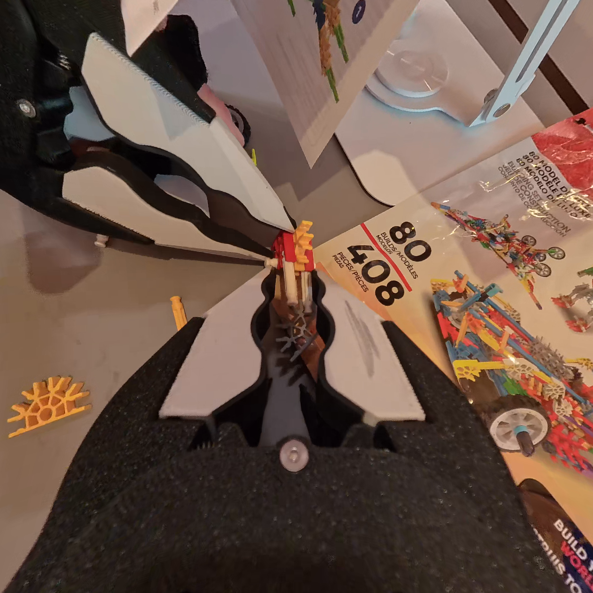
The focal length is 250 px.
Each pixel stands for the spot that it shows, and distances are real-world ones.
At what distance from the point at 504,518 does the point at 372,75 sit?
281 millimetres

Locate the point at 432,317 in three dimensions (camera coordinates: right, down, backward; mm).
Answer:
(86, 13, -157)

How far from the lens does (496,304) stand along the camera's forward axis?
16.4 cm

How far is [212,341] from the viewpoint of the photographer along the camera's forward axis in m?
0.084

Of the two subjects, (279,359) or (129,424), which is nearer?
(129,424)

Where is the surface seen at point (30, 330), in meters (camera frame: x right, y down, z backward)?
(-0.162, 0.021, -0.151)

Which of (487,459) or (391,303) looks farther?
(391,303)

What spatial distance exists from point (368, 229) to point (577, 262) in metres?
0.145

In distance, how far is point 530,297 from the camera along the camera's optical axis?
0.165 metres

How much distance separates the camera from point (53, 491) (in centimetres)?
13.1

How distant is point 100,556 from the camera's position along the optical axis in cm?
3.9

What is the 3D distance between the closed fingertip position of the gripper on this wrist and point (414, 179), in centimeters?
12.3

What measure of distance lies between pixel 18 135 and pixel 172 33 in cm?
7.1

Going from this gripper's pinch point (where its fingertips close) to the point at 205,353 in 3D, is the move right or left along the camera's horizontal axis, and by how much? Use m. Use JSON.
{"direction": "left", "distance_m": 0.030}

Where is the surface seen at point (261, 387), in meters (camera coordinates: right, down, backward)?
(-0.010, 0.026, -0.070)

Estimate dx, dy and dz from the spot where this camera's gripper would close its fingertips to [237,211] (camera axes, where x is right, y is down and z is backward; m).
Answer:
(-0.043, -0.046, -0.027)

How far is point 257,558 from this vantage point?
3.9 centimetres

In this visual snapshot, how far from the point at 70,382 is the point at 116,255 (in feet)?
0.268

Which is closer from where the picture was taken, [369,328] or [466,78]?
[369,328]

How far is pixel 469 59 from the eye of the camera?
0.728ft

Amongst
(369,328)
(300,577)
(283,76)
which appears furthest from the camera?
(283,76)

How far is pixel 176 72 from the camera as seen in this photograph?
9.0 centimetres

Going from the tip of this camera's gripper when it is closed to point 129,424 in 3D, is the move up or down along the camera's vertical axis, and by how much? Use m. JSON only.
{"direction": "down", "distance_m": 0.046}

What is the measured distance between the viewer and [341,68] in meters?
0.112

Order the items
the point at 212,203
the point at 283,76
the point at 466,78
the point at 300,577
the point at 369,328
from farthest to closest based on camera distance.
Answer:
1. the point at 466,78
2. the point at 212,203
3. the point at 283,76
4. the point at 369,328
5. the point at 300,577

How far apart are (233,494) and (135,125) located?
12.8 centimetres

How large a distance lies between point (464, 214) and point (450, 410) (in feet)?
0.557
